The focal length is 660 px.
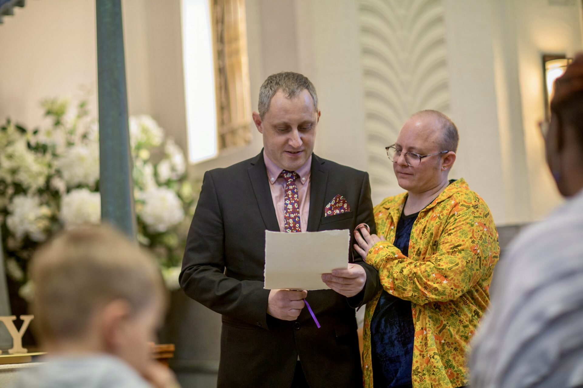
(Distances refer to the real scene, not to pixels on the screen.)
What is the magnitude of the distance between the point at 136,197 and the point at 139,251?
3861mm

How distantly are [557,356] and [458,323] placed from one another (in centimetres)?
129

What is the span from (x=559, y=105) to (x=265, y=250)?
1128 mm

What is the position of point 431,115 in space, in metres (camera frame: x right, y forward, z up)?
(0.55, 2.58, 0.31)

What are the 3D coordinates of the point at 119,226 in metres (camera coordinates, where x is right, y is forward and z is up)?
(-0.57, 2.18, -0.11)

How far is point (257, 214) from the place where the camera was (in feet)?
8.38

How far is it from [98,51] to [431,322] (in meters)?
1.52

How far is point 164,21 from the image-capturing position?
6.37m

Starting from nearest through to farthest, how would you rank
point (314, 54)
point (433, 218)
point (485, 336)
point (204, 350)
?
point (485, 336), point (433, 218), point (314, 54), point (204, 350)

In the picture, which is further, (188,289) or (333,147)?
(333,147)

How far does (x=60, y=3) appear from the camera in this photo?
606cm

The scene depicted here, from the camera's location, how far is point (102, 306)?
45.1 inches

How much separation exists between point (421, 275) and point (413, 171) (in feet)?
1.45

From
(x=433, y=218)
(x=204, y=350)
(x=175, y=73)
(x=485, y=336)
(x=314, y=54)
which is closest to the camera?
(x=485, y=336)

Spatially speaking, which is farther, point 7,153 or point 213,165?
point 213,165

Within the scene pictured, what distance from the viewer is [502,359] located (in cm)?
117

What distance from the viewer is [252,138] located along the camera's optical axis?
5.07 m

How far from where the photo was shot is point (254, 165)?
106 inches

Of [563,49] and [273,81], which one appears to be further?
[563,49]

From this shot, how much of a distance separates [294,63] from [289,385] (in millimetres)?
2626

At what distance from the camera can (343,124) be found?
438 cm

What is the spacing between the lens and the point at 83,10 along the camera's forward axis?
6.14 metres

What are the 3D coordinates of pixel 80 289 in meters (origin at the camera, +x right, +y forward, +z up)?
(-0.37, 1.14, -0.17)
